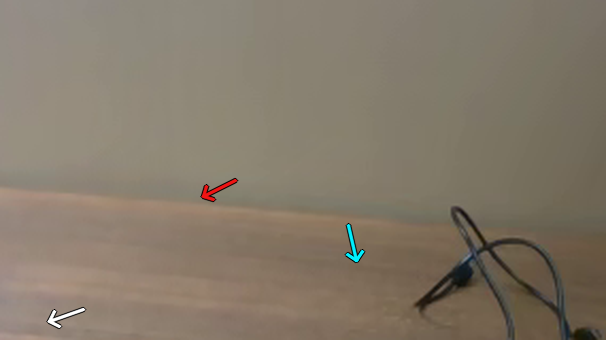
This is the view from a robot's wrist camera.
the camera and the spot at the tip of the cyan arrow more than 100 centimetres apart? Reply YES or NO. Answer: NO
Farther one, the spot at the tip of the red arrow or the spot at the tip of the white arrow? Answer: Ranking the spot at the tip of the red arrow and the spot at the tip of the white arrow by depth, the farther comes out as the spot at the tip of the red arrow.
